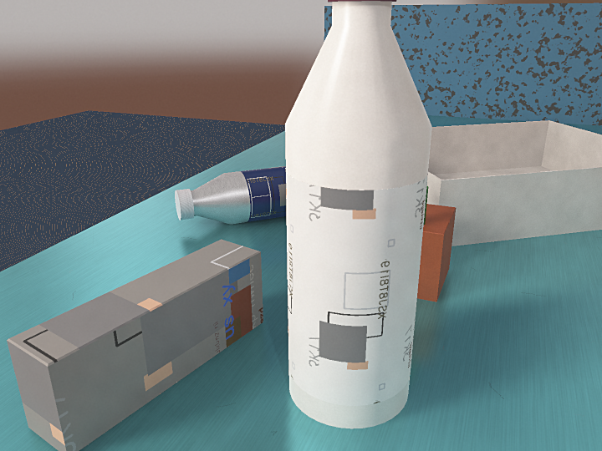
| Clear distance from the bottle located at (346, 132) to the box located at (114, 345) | 49mm |
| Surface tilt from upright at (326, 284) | 0° |
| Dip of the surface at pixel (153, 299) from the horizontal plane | 0° |
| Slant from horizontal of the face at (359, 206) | 90° |
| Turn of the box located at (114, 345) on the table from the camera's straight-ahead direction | 36° |
